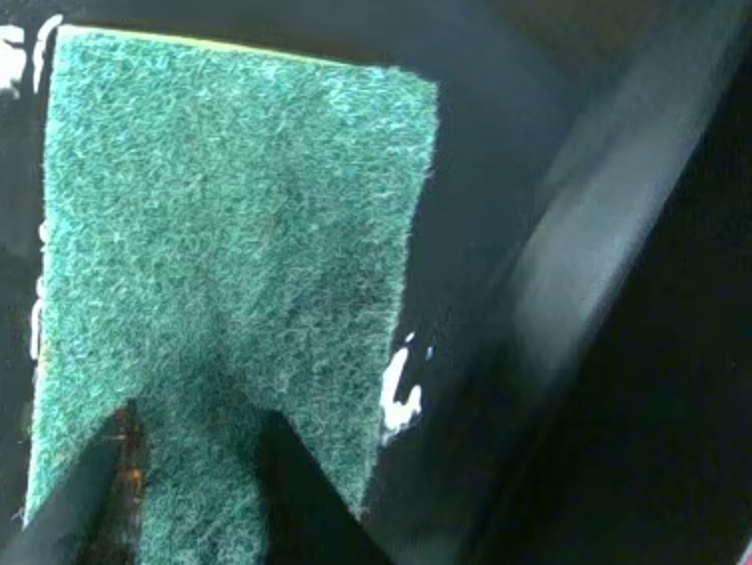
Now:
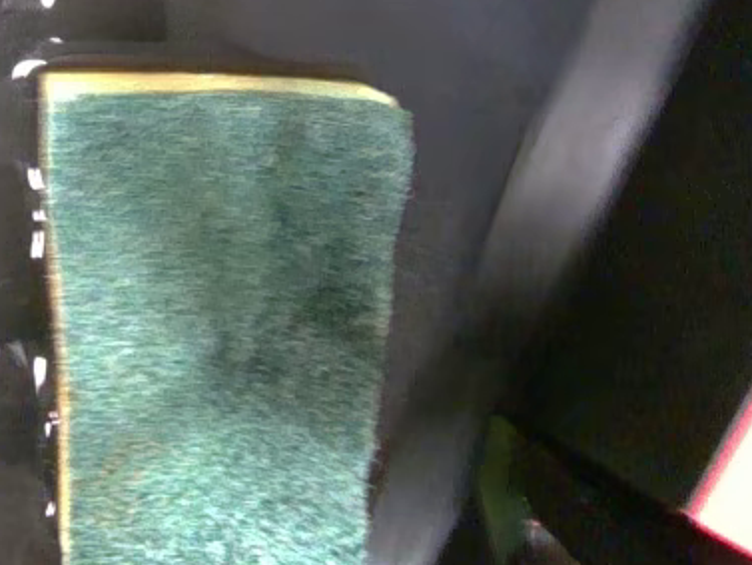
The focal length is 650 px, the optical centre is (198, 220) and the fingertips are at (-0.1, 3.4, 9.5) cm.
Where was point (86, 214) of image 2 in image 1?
[81, 157]
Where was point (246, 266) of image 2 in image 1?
[250, 240]
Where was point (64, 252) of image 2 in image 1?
[54, 194]
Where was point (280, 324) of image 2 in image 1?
[278, 307]
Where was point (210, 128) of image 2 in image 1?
[221, 85]
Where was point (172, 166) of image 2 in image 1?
[177, 119]
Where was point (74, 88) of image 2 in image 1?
[85, 30]
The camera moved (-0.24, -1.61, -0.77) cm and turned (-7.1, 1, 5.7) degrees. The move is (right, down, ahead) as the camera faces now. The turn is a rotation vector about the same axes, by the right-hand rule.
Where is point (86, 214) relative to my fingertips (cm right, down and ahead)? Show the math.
Match in image 1: (81, 157)
Lens distortion: small
With the camera's turn undone = (81, 157) rotated by (7.1, -1, -5.7) degrees = (57, 87)
Parallax in y = 87 - 214 = -127 px
Pixels from centre = 87 - 220 = -133 px
Depth = (focal length * move down - pixels from centre * move ahead) / parallax = (650 * (-1.61) - (-133) * (-0.77)) / (-127) = (-1046.5 - 102.41) / (-127) = -1148.91 / (-127) = 9.0 cm
Right of the camera = (x - centre x) * depth / focal length = (86 - 198) * 9.0 / 650 = -1.6 cm
Down from the camera = (y - centre y) * depth / focal length = (214 - 220) * 9.0 / 650 = -0.1 cm
From the fingertips = (right, down, depth) - fingertips = (-1.6, -0.1, 9.0) - (-0.1, 3.4, 9.5) = (-1.5, -3.5, -0.5) cm
Between the fingers? no
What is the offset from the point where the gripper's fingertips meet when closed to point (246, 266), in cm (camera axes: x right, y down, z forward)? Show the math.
Match in image 1: (250, 240)
Lens distortion: small
With the camera's turn undone = (250, 240) rotated by (7.1, -1, -5.7) degrees = (237, 155)
Parallax in y = 155 - 266 = -111 px
Pixels from centre = 155 - 220 = -65 px
Depth = (focal length * move down - pixels from centre * move ahead) / parallax = (650 * (-1.61) - (-65) * (-0.77)) / (-111) = (-1046.5 - 50.05) / (-111) = -1096.55 / (-111) = 9.9 cm
Right of the camera = (x - centre x) * depth / focal length = (246 - 198) * 9.9 / 650 = 0.7 cm
Down from the camera = (y - centre y) * depth / focal length = (266 - 220) * 9.9 / 650 = 0.7 cm
From the fingertips = (right, down, depth) - fingertips = (0.7, 0.7, 9.9) - (-0.1, 3.4, 9.5) = (0.8, -2.7, 0.4) cm
Between the fingers? no
